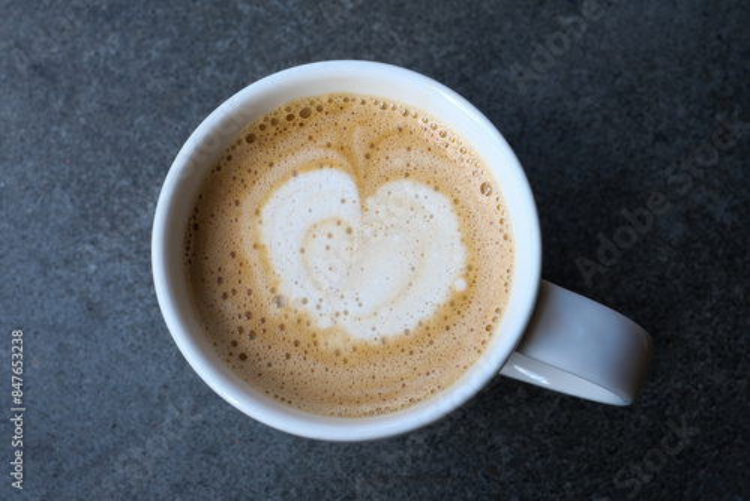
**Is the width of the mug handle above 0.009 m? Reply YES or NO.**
YES

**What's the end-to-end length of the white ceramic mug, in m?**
around 0.120 m

